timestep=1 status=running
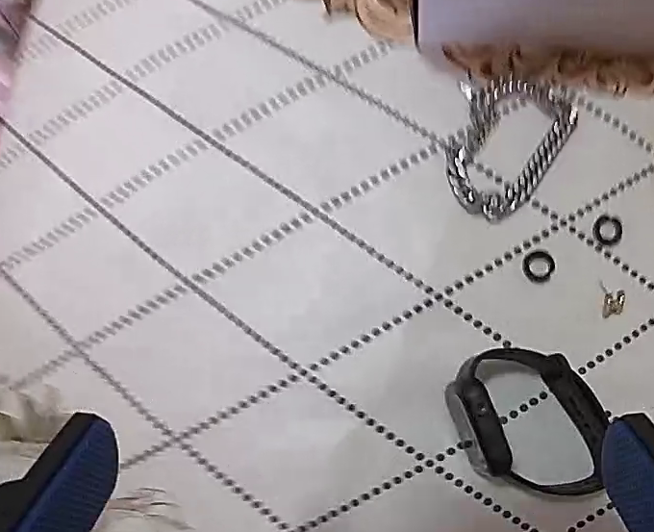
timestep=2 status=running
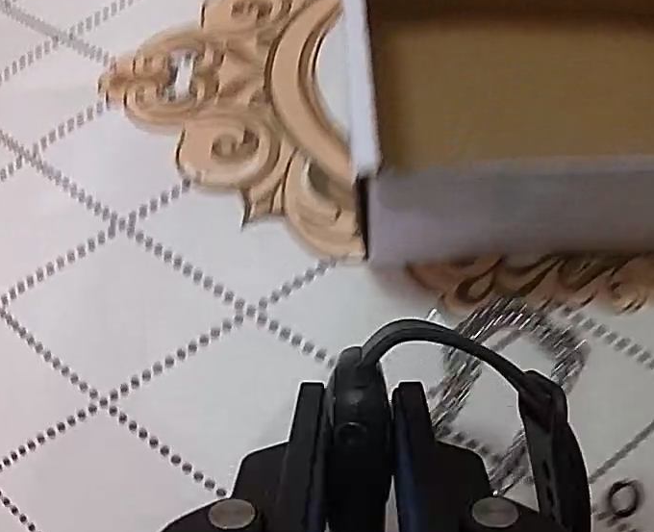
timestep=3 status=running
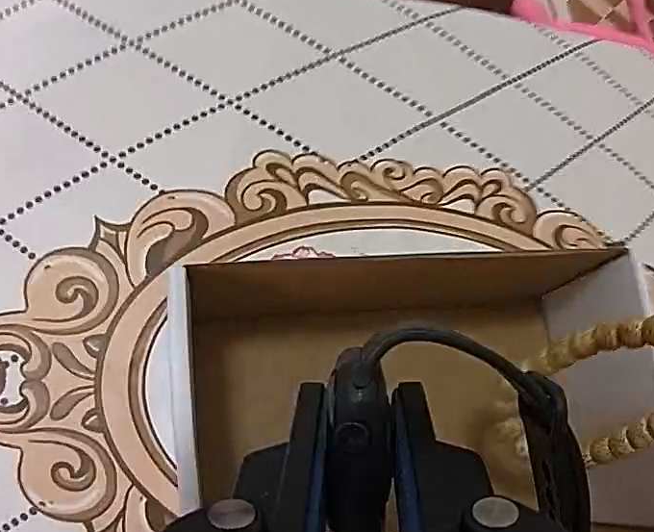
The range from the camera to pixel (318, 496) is 8.8 centimeters.
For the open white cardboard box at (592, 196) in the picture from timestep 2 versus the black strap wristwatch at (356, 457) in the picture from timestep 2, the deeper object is the open white cardboard box.
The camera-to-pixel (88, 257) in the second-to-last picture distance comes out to 21.2 centimeters.
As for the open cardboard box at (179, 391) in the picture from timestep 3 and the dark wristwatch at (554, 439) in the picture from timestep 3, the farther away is the open cardboard box.
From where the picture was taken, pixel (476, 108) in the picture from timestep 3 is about 30.4 centimeters away.
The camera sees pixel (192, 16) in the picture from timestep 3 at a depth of 28.3 centimeters.
